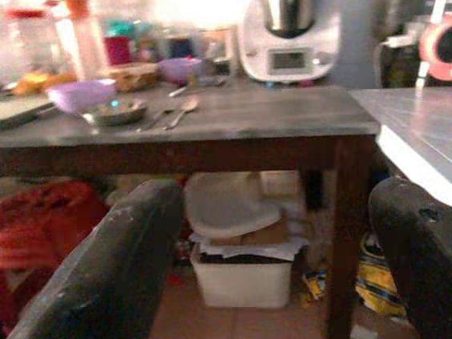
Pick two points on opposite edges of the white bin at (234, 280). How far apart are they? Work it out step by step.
True span ≈ 31.2 cm
Endpoints: (195, 273), (289, 292)
Span in the image = √((289 - 195)² + (292 - 273)²) = 96 px
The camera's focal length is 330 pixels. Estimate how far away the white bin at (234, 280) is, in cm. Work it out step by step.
Distance = focal length · true span / span in the image = 330 · 31.2 / 96 = 107.2 cm
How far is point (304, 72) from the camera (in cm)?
86.5
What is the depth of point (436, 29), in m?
0.745
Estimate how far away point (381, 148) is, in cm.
54.0
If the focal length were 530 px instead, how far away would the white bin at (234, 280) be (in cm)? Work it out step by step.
Distance = focal length · true span / span in the image = 530 · 31.2 / 96 = 172.2 cm
